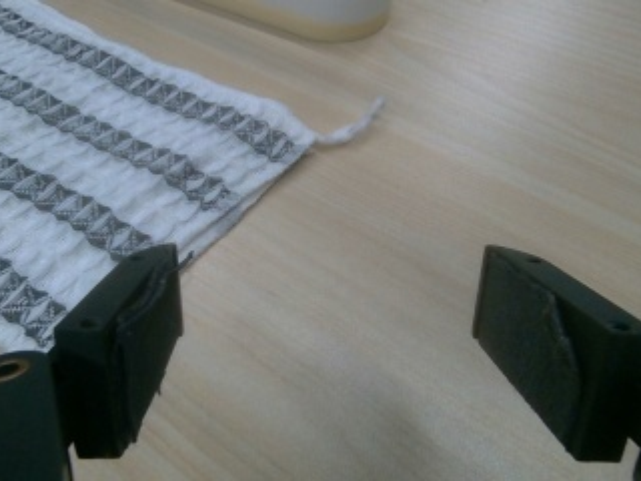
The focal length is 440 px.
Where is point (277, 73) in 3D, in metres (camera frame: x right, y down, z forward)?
(-0.021, -0.082, 0.213)

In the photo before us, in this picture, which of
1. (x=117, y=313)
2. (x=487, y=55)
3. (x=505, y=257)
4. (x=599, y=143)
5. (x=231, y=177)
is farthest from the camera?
(x=487, y=55)

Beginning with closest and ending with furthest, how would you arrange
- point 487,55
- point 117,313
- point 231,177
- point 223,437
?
1. point 117,313
2. point 223,437
3. point 231,177
4. point 487,55

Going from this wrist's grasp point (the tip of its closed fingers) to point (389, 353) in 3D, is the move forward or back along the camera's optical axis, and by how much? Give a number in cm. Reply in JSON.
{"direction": "forward", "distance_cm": 2.9}

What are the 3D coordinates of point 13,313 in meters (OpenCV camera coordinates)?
(-0.103, 0.025, 0.138)

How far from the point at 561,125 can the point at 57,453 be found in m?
0.219

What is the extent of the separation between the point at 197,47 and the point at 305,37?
2.25 inches

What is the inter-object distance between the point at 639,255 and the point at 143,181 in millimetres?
188

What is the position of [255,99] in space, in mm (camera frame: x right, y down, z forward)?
(-30, -64, 196)

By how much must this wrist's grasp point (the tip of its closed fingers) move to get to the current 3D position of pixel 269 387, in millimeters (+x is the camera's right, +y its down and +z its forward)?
(-16, 39, 21)

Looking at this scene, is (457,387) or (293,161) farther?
(293,161)

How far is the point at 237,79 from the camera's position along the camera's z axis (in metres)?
0.210

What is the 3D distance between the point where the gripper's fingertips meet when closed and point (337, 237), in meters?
0.052

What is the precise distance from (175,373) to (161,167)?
85mm

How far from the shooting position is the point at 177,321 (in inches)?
3.58

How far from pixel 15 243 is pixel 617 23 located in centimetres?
31.1

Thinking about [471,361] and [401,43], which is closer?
[471,361]

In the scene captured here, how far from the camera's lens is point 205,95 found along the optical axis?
7.85 inches

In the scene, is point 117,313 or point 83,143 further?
point 83,143

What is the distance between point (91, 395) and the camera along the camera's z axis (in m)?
0.063

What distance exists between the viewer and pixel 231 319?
0.145 metres

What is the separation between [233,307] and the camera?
147 millimetres

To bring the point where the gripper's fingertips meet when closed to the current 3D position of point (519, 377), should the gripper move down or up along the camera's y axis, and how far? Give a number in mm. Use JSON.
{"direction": "down", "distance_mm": 20}

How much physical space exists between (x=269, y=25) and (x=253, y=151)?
0.320 ft

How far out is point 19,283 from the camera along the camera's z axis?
5.65 inches

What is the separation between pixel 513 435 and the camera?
0.427 feet

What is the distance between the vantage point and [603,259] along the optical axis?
0.539 ft
